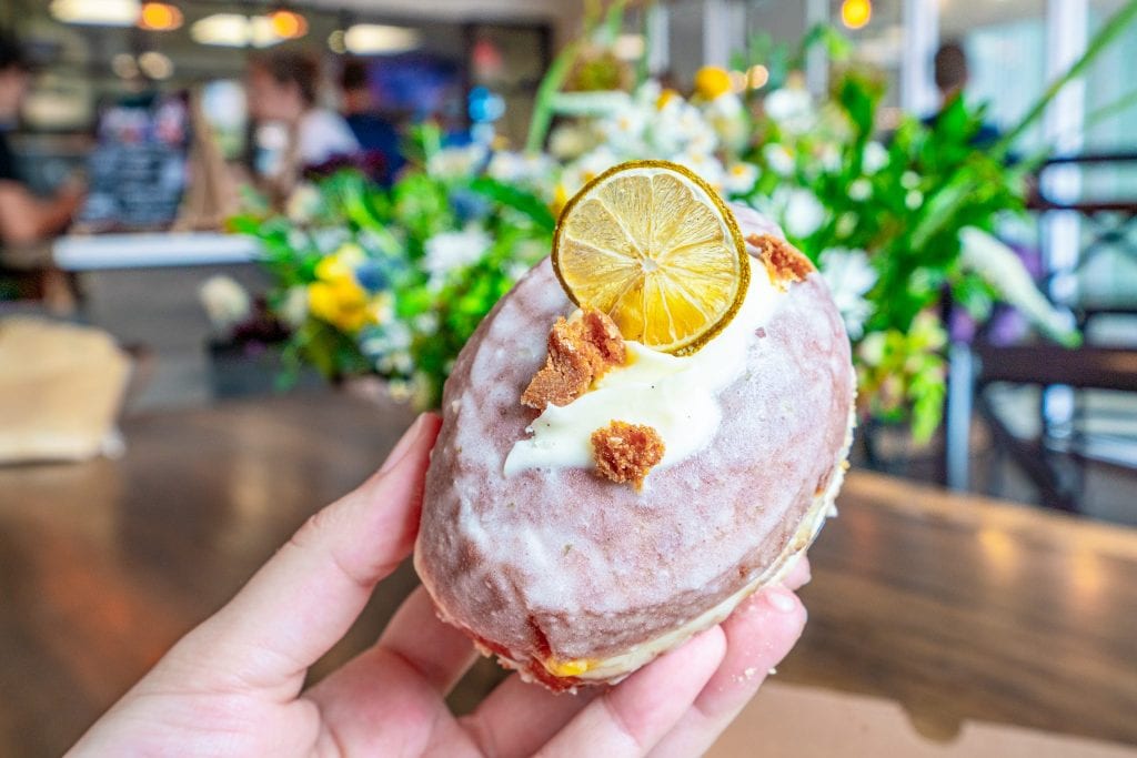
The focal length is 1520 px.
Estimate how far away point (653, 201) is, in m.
0.27
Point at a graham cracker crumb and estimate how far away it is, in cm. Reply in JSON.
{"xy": [575, 360], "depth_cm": 26.8}
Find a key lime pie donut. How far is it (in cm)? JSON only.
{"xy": [633, 434], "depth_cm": 26.6}
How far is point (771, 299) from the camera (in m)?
0.28
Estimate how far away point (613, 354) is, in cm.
27.1
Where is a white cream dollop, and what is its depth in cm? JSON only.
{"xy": [653, 393], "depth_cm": 27.2}
